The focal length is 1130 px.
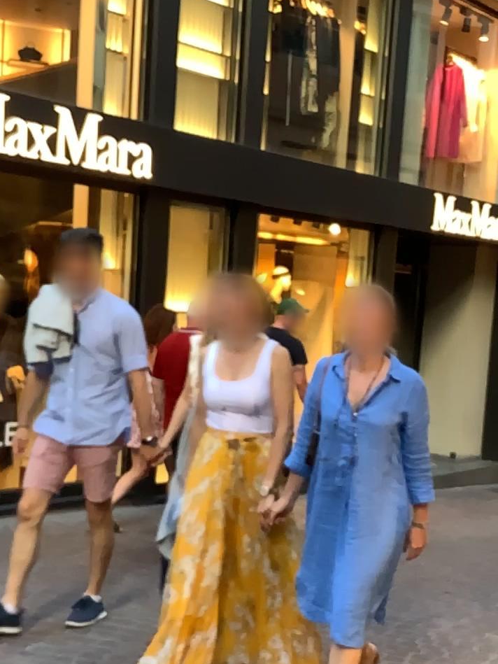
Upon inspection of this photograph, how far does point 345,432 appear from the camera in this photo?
3.85 m

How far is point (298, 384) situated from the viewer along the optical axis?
412 centimetres

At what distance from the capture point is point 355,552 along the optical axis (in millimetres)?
3860

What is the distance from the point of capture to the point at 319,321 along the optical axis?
4.18m

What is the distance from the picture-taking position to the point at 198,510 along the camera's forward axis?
13.6 feet

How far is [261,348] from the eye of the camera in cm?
420
